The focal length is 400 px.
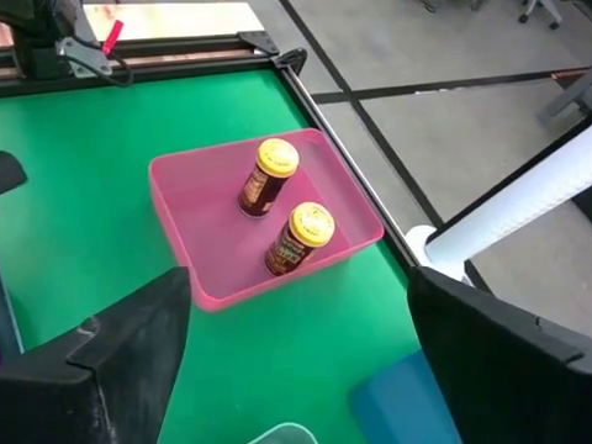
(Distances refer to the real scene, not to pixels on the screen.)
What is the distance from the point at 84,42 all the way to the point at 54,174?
19.3cm

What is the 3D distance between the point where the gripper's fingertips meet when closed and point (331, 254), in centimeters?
44.6

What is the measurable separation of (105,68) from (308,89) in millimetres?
1694

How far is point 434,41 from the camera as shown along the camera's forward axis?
2947mm

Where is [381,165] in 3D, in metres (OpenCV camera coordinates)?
(0.424, -0.280, 2.039)

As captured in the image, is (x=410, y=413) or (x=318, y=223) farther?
(x=410, y=413)

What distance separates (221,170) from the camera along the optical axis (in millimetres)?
534

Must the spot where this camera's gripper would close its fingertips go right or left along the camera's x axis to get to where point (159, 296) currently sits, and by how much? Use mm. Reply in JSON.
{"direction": "left", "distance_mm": 33}

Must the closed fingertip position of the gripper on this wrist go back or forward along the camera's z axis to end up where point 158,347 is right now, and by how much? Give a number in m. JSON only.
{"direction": "back", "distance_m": 0.030}

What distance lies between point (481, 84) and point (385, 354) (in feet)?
9.35

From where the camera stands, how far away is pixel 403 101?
240.5cm

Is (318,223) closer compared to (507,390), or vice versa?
(507,390)

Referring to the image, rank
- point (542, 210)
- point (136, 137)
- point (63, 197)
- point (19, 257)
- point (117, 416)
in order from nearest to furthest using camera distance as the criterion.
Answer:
point (117, 416), point (19, 257), point (63, 197), point (136, 137), point (542, 210)

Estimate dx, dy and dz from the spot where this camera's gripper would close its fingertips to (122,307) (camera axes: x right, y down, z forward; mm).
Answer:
(-38, -1, -32)

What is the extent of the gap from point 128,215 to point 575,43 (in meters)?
4.72

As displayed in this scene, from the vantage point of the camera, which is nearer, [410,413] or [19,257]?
[19,257]

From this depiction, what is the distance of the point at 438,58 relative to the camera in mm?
2834

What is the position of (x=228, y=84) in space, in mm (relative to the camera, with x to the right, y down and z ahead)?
(-112, -228, 661)

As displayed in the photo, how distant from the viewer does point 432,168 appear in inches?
85.54

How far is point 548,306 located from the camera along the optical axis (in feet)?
6.41

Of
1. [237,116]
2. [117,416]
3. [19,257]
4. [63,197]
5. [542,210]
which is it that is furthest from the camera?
[542,210]

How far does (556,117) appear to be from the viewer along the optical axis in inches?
116.66

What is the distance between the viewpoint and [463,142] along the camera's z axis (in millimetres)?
2403

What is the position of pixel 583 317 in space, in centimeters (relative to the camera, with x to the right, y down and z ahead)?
(137.7, 45.8, 200.0)

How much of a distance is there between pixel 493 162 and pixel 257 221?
7.379 feet

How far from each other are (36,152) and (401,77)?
2.42 metres

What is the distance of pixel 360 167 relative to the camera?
1.98m
